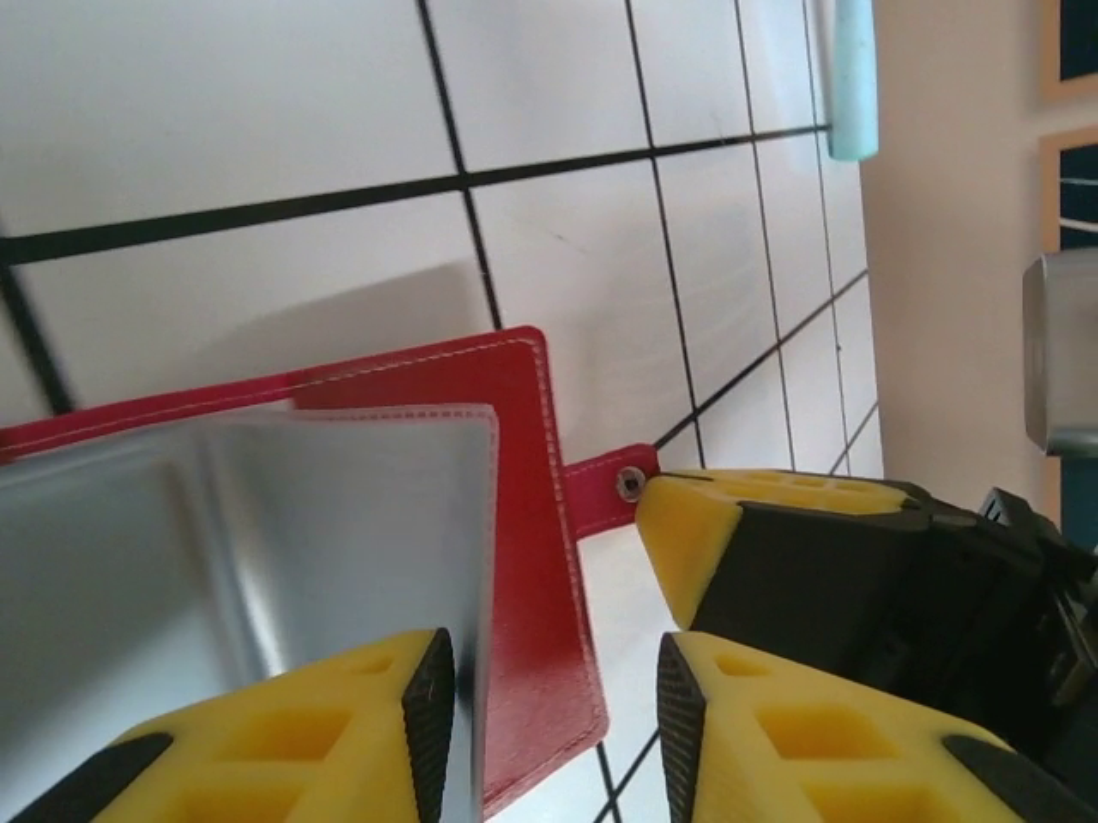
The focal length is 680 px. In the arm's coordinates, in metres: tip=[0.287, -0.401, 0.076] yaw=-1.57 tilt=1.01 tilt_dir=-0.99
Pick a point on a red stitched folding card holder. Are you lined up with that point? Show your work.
Red stitched folding card holder: pixel (546, 710)
Where the gripper would land if lowered vertically: (403, 623)
Gap right in the picture: about 0.050 m
Gap up in the picture: about -0.033 m
Picture right, in the arm's axes = (cos(yaw), sin(yaw)) = (cos(-1.57), sin(-1.57)) = (0.001, -1.000)
Picture up, in the arm's axes = (-sin(yaw), cos(yaw)) = (1.000, 0.001)
Move = gap right * picture right + gap up * picture up = 0.050 * (0.001, -1.000) + (-0.033) * (1.000, 0.001) = (-0.033, -0.050) m
New position = tip + move = (0.287, -0.401) + (-0.033, -0.050) = (0.254, -0.451) m
Length of the move = sqrt((-0.033)^2 + (-0.050)^2) = 0.060 m
Lined up (within 0.02 m)? 0.060 >= 0.02, so no
